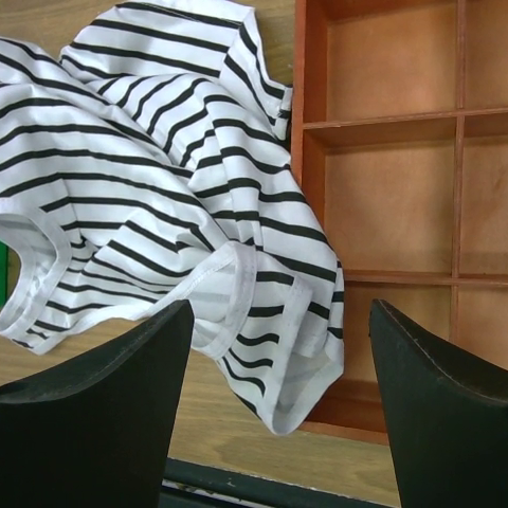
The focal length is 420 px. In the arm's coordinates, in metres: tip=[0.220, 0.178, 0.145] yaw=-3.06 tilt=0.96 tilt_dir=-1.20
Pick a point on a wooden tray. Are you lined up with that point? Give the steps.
Wooden tray: at (499, 258)
Going straight down, the gripper lands at: (331, 299)
Error right in the picture ~ 0.082 m
Error up in the picture ~ 0.020 m
Picture right, in the arm's axes = (cos(yaw), sin(yaw)) = (cos(-3.06), sin(-3.06)) = (-0.997, -0.082)
Picture up, in the arm's axes = (-sin(yaw), cos(yaw)) = (0.082, -0.997)
Move = error right * picture right + error up * picture up = 0.082 * (-0.997, -0.082) + 0.020 * (0.082, -0.997) = (-0.080, -0.027) m
Goal = tip + move = (0.220, 0.178) + (-0.080, -0.027) = (0.140, 0.151) m
Length of the move = sqrt((-0.080)**2 + (-0.027)**2) = 0.084 m
Lined up (within 0.02 m)? 0.084 >= 0.02, so no
